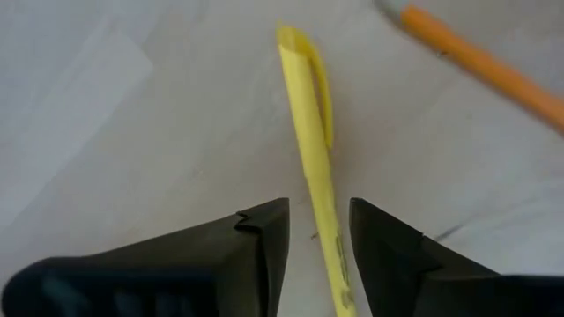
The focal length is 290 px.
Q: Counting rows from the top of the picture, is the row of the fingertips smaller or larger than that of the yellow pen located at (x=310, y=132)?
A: Larger.
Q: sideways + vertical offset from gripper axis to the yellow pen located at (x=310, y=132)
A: 0.1 centimeters to the right; 2.4 centimeters up.
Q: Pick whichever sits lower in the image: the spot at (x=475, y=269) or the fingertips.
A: The spot at (x=475, y=269).
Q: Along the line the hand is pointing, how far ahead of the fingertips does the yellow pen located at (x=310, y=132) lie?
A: 2.7 centimeters.
